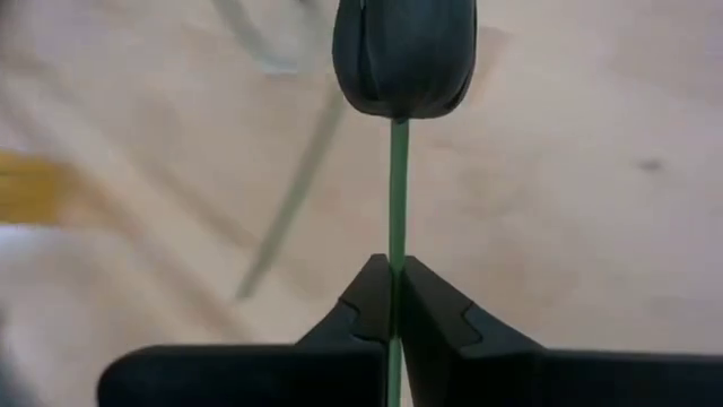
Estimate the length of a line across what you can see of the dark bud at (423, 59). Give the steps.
Actual span: about 3.3 cm
Edge pixels: (333, 59), (475, 59)
Span in pixels = 475 - 333 = 142 px
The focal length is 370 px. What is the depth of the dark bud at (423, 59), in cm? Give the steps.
Depth = focal length * actual span / span in pixels = 370 * 3.3 / 142 = 8.6 cm
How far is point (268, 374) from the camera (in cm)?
3.5
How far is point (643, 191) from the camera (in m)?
0.17
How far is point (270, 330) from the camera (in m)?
0.23
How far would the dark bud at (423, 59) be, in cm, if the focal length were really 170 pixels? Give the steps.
Depth = focal length * actual span / span in pixels = 170 * 3.3 / 142 = 4.0 cm
